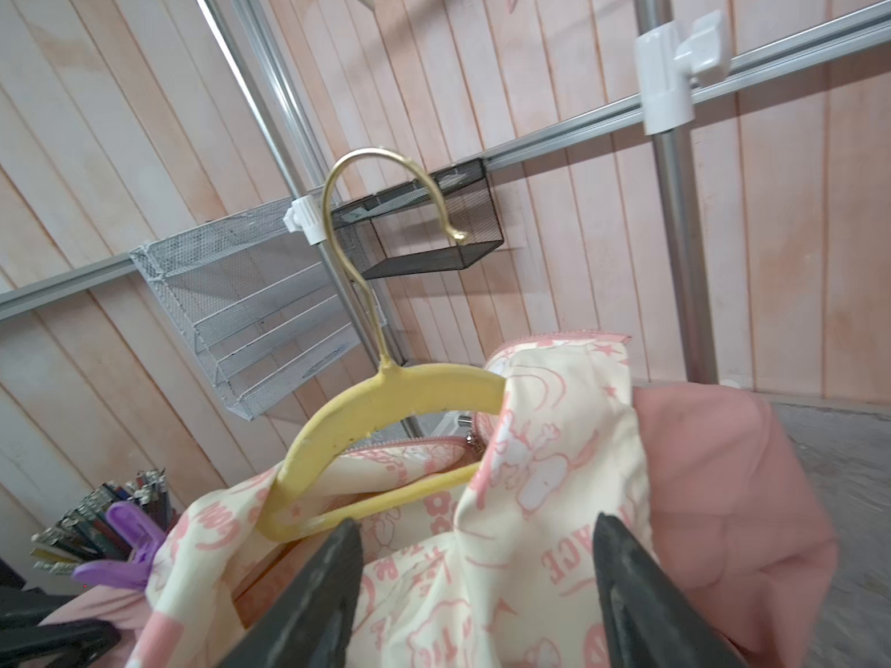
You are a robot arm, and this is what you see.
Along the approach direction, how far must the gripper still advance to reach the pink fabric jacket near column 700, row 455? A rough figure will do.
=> ~3 inches
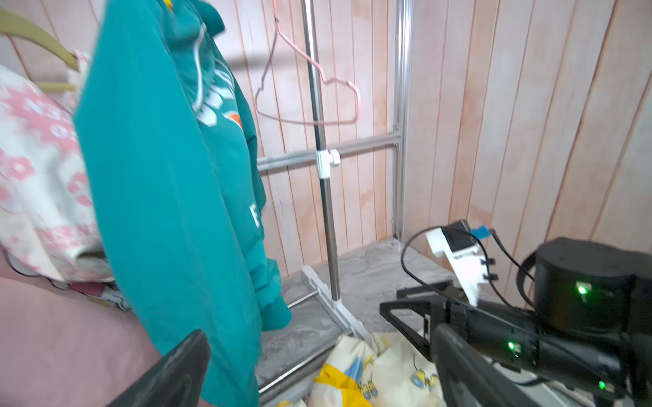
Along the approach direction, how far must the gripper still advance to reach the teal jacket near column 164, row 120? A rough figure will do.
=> ~4 inches
